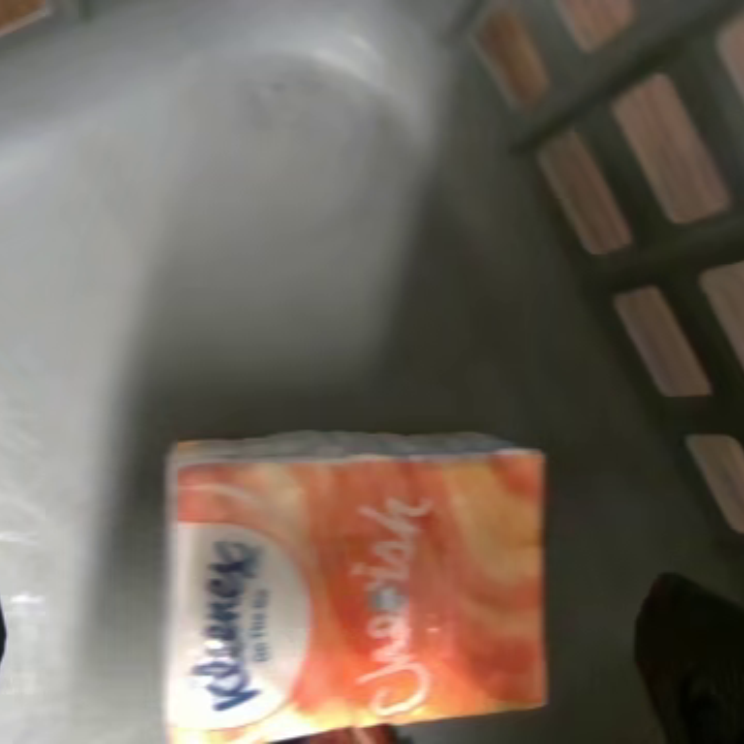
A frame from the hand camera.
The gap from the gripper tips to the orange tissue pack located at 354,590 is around 3 centimeters.
